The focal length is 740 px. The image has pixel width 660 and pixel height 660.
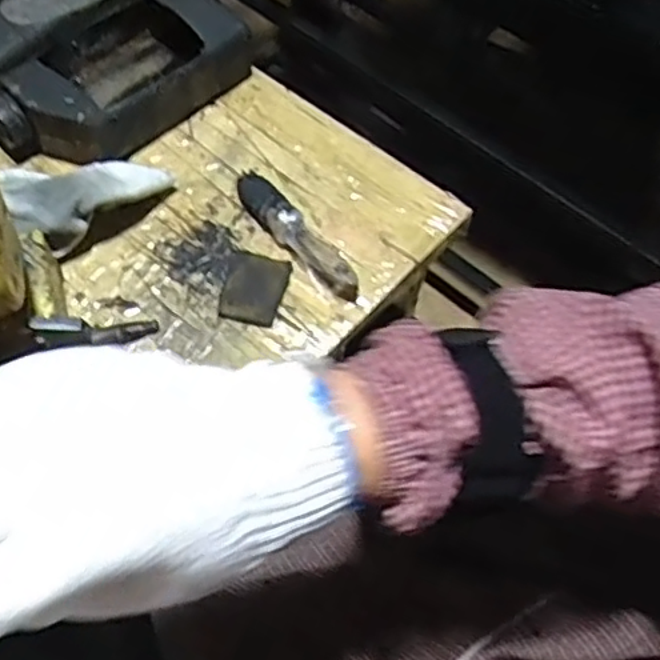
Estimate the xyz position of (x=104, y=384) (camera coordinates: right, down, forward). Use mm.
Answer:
(-83, 20, 266)

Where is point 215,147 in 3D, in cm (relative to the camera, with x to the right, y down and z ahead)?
(-10.4, -16.5, 65.3)

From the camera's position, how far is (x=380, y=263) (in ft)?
1.964

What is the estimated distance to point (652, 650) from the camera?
1.447ft

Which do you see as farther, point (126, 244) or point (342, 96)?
point (342, 96)

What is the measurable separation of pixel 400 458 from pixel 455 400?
3.0 cm

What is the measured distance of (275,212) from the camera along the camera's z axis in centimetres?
59.7

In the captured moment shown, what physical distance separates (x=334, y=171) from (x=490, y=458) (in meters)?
0.400

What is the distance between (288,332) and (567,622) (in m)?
0.262

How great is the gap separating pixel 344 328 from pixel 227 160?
196 millimetres

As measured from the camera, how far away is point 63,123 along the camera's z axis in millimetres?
583

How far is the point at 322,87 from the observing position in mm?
1273

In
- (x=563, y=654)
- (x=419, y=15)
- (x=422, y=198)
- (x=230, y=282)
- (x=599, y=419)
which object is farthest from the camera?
(x=419, y=15)

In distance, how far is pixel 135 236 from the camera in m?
0.604

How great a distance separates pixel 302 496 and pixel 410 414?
0.050 metres

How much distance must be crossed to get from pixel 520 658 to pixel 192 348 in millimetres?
295

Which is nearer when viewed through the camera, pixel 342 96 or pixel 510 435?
pixel 510 435

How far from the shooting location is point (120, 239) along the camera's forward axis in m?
0.599

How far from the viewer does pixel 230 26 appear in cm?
64.6

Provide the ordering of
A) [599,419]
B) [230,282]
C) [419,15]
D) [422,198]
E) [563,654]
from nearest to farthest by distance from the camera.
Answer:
[599,419]
[563,654]
[230,282]
[422,198]
[419,15]

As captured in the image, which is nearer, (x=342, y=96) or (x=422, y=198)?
(x=422, y=198)

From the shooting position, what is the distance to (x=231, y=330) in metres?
0.565

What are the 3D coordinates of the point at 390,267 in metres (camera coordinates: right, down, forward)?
(0.047, -0.051, 0.596)
